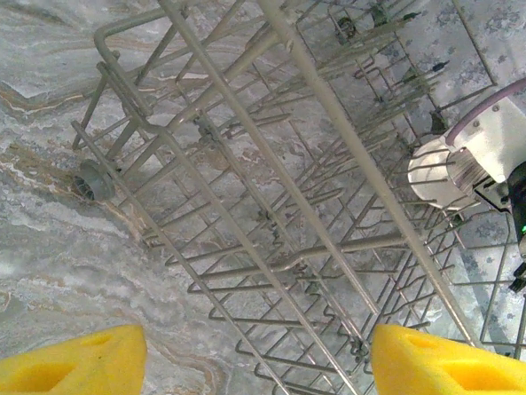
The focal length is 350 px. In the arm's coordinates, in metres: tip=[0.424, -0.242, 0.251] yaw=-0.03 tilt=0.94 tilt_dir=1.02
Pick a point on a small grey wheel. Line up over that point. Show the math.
Small grey wheel: at (92, 181)
Going straight down, the gripper lands at: (95, 336)
Gap right in the picture ≈ -0.025 m
Gap up in the picture ≈ 0.114 m
Picture right, in the arm's axes = (cos(yaw), sin(yaw)) = (cos(-0.03), sin(-0.03)) = (1.000, -0.030)
Picture up, in the arm's axes = (-sin(yaw), cos(yaw)) = (0.030, 1.000)
Move = gap right × picture right + gap up × picture up = -0.025 × (1.000, -0.030) + 0.114 × (0.030, 1.000) = (-0.022, 0.115) m
Target = tip + move = (0.424, -0.242) + (-0.022, 0.115) = (0.402, -0.127) m
Length of the move = √((-0.022)² + 0.115²) = 0.117 m
Lined up to begin with (within 0.02 m)? 0.117 ≥ 0.02, so no
